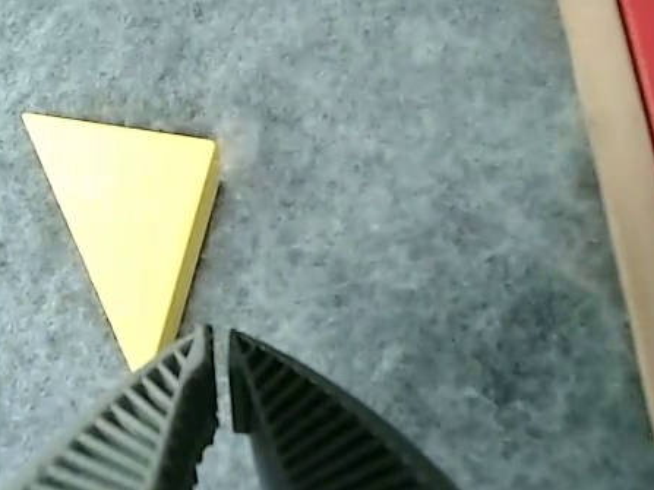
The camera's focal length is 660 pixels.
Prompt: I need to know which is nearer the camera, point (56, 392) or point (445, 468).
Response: point (445, 468)

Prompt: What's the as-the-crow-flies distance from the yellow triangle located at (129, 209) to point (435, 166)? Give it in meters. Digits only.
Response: 0.081

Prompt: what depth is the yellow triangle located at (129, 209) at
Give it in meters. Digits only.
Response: 0.174

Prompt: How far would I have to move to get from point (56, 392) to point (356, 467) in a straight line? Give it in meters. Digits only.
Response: 0.118

